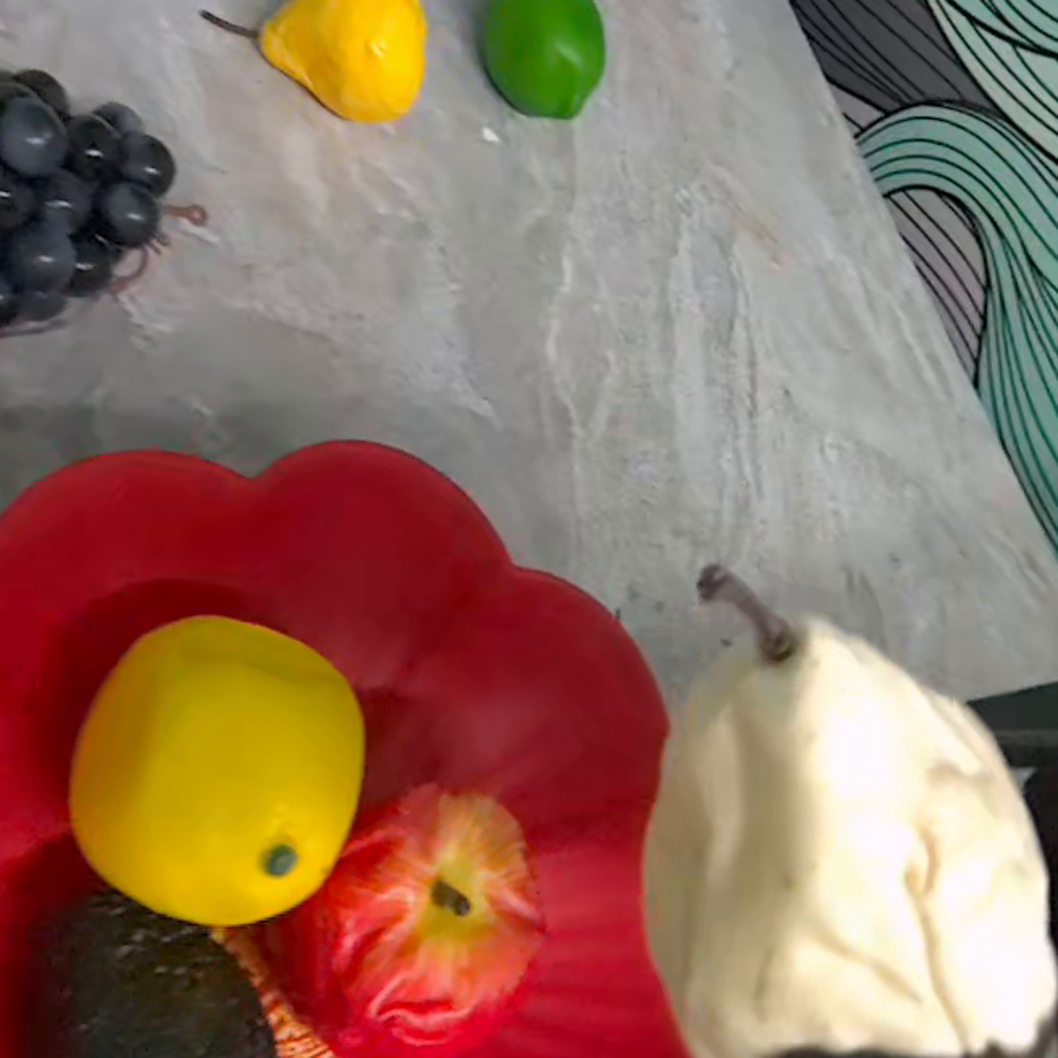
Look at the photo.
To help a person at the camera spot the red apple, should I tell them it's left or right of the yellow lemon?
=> Right
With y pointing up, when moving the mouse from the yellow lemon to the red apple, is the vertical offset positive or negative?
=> Negative
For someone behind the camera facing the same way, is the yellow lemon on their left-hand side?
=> Yes
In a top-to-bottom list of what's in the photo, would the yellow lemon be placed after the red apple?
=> No
